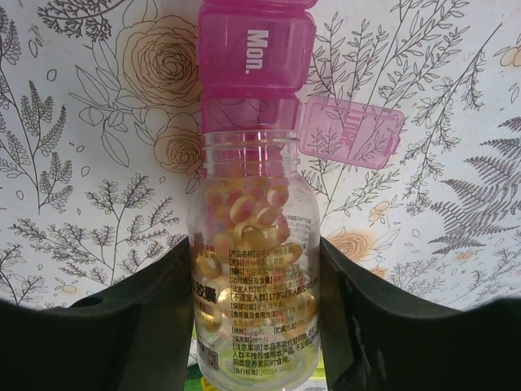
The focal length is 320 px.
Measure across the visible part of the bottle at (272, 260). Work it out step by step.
Real size ~ 4.7 cm
Opposite edges: (192, 262), (318, 259)
Size in the image = sqrt((318 - 192)**2 + (262 - 259)**2) = 126 px
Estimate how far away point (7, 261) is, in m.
0.190
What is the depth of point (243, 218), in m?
0.107
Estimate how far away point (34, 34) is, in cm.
11.4
